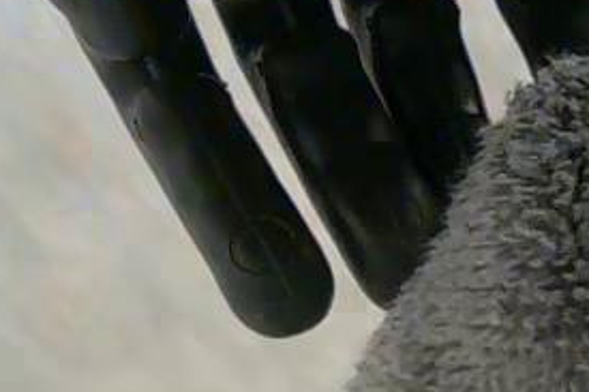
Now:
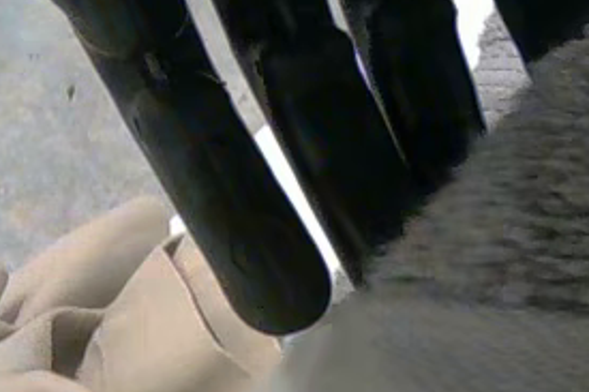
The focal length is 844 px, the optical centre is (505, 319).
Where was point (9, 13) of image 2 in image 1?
[326, 371]
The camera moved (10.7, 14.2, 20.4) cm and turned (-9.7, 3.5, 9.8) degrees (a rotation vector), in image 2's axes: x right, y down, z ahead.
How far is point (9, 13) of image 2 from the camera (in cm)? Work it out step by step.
Match in image 1: (326, 371)
Lens distortion: too large to triangulate
Depth by eye ≈ 51.7 cm
